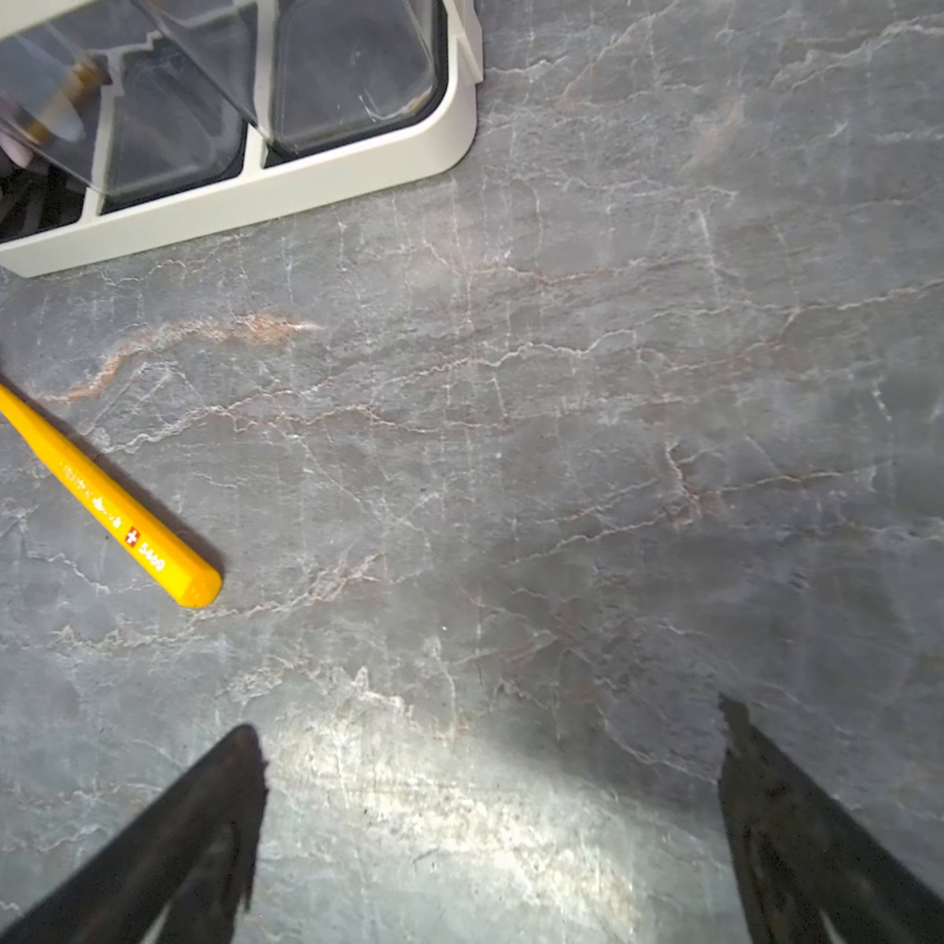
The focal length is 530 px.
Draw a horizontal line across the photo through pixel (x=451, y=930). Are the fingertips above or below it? Above
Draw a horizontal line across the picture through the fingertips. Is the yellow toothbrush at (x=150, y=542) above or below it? Above
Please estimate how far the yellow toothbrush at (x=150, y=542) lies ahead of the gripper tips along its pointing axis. 3.5 in
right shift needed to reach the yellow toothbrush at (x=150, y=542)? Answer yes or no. No
